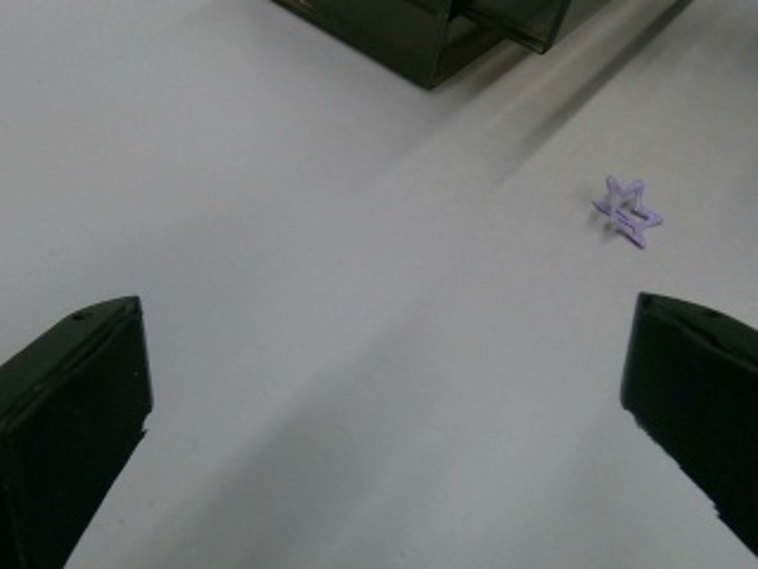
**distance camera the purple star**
0.204 meters

